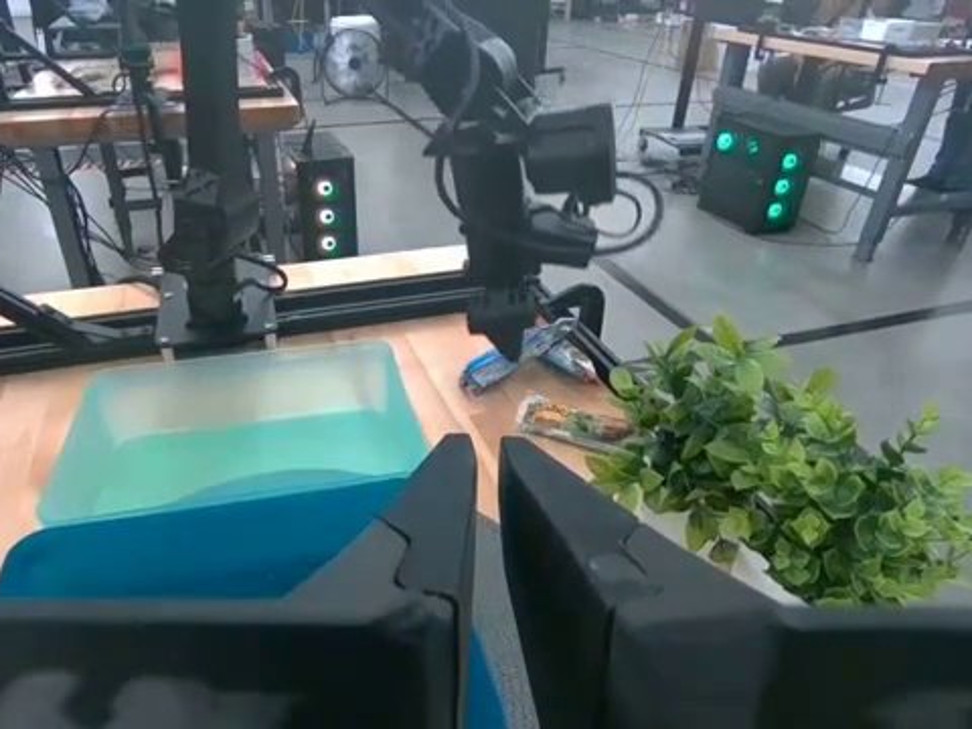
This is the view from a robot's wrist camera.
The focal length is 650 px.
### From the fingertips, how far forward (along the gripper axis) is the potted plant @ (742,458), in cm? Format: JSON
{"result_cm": 24.0}

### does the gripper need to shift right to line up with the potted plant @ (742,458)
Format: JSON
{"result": true}

